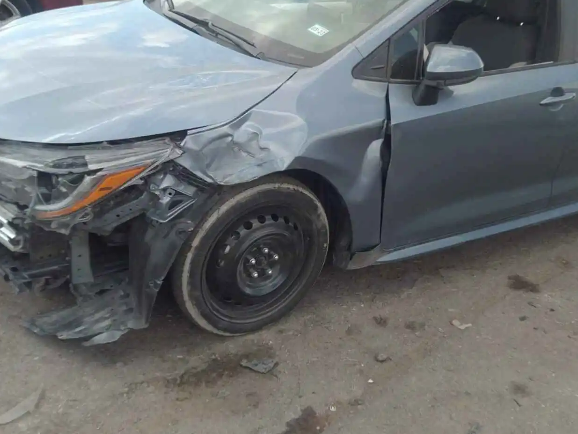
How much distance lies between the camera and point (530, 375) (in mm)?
3130

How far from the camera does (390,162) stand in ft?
10.2

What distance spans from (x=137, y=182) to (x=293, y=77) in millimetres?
811

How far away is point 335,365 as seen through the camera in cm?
306

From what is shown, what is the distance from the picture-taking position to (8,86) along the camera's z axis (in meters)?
2.93

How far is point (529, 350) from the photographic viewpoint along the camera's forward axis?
330 centimetres

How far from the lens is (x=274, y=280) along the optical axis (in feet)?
10.3

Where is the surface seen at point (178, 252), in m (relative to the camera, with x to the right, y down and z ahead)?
(-0.43, 0.13, 2.77)

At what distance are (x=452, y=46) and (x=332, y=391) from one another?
1.60m

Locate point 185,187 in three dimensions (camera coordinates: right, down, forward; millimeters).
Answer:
(-394, -113, 2694)

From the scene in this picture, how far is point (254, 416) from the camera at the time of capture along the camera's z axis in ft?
8.99

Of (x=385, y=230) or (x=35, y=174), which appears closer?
(x=35, y=174)

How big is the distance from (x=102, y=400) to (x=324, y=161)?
1.28 meters

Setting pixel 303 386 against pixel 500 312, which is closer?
pixel 303 386

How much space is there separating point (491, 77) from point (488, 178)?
1.67ft

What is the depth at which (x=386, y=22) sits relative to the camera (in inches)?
124

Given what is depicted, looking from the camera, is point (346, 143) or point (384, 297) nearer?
point (346, 143)

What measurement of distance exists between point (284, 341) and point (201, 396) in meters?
0.51

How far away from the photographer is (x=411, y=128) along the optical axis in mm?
3125

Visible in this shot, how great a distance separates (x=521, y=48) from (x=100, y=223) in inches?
91.0

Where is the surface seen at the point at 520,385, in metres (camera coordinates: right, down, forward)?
(1.01, 0.73, 3.07)
